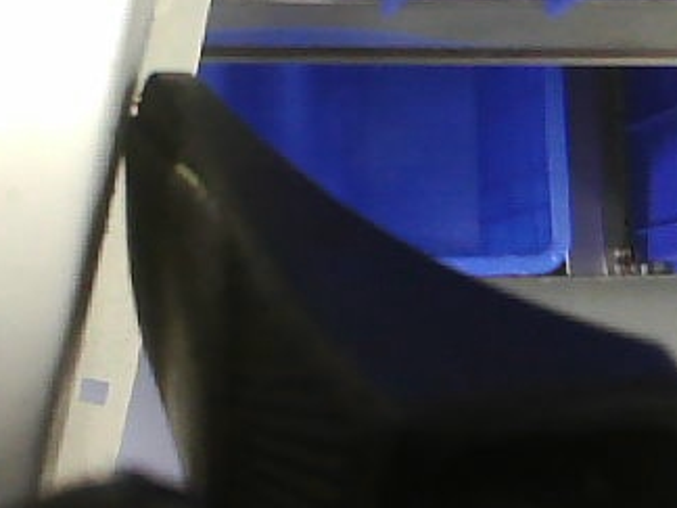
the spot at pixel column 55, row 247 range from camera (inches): 3.9
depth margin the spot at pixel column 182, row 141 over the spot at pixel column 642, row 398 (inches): 1.6
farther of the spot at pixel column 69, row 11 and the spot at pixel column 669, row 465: spot at pixel column 69, row 11
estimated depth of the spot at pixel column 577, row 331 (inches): 2.8
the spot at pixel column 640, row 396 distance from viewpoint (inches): 2.5
